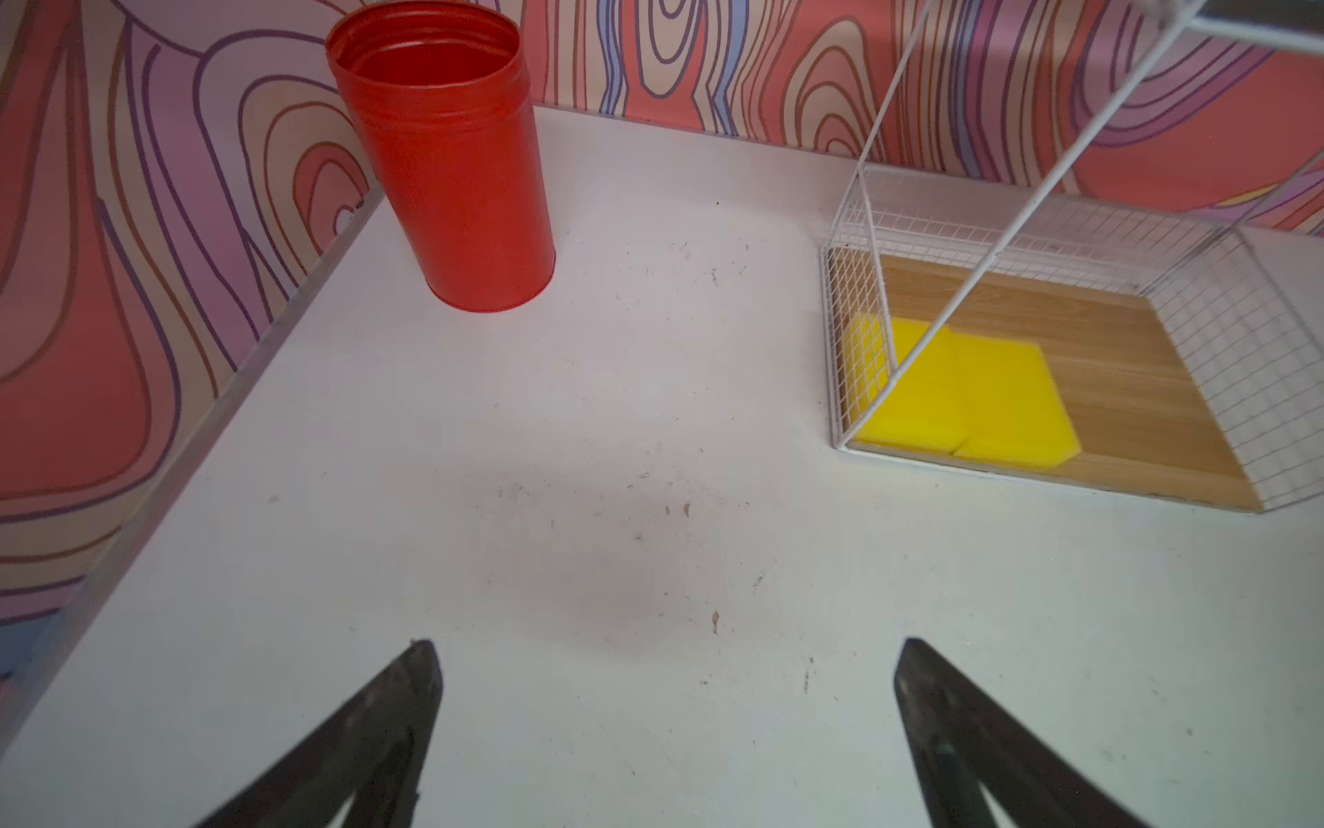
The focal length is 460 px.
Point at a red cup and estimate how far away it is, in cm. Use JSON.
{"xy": [429, 70], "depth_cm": 30.6}
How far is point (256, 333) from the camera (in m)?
0.382
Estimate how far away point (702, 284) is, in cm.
40.0
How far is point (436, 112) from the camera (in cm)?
24.8
